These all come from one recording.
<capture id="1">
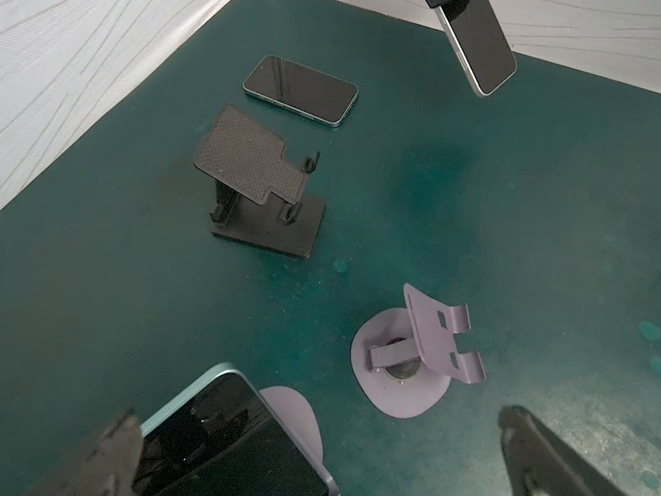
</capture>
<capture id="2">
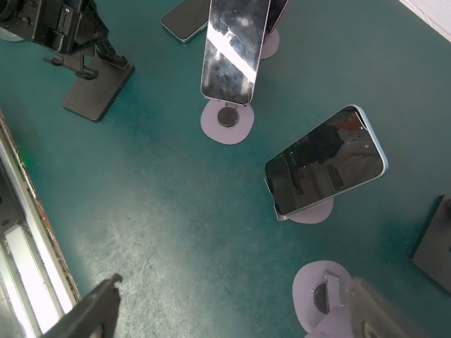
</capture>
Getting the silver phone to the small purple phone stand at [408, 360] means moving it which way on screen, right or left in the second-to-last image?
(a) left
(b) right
b

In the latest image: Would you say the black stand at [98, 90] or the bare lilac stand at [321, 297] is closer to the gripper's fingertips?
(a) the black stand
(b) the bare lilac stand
b

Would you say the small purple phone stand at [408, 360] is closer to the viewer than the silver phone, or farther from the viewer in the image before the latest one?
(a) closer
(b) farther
b

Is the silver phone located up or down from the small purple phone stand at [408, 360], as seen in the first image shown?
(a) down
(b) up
a

